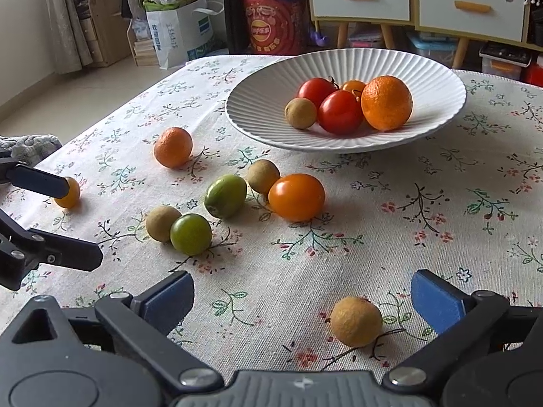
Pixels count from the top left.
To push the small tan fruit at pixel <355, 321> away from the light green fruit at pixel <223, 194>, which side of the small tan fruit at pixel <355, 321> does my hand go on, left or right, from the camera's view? left
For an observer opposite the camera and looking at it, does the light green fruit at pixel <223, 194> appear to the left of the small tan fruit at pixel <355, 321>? no
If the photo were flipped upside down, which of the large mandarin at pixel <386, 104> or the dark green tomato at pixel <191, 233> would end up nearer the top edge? the dark green tomato
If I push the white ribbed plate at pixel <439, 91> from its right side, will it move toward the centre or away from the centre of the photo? toward the centre
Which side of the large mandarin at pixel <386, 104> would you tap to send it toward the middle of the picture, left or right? right
